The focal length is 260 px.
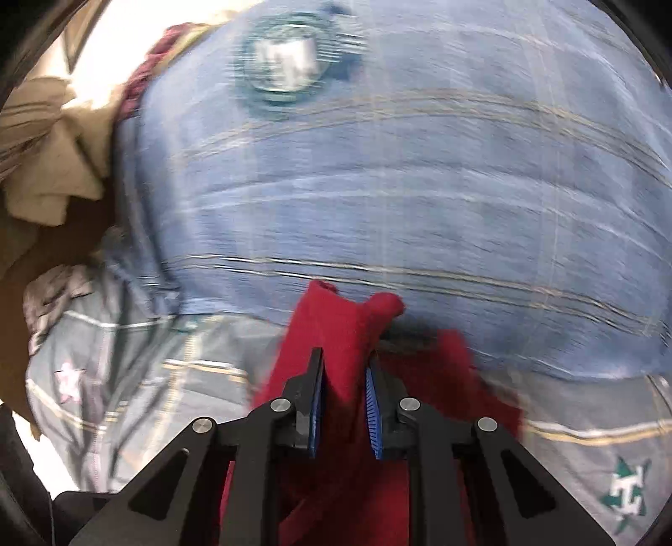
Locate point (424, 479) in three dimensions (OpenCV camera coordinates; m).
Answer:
(0.020, 0.046, 0.047)

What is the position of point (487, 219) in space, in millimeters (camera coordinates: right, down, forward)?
(112, -51, 171)

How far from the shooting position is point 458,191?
173 mm

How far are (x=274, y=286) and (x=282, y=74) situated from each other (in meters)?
0.228

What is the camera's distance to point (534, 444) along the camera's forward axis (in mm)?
153

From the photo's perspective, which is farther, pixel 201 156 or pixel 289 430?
pixel 201 156

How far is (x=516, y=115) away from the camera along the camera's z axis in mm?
125

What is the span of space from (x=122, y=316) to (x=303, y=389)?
45.0cm

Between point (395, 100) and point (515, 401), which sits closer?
point (395, 100)

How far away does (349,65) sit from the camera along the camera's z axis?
15.8 cm

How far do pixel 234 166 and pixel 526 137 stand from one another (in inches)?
10.92

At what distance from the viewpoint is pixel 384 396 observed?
8.3cm

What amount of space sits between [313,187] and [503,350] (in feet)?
0.776

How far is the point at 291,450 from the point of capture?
0.205ft

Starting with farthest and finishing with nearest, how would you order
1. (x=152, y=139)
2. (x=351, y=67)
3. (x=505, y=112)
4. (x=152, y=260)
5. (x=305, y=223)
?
(x=152, y=260), (x=152, y=139), (x=305, y=223), (x=351, y=67), (x=505, y=112)

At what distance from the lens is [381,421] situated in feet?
0.235

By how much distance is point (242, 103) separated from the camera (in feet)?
0.683

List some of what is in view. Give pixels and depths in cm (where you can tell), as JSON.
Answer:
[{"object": "red garment", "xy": [336, 319]}, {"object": "grey rag", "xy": [55, 290]}, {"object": "blue checked quilt", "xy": [420, 189], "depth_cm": 18.6}]
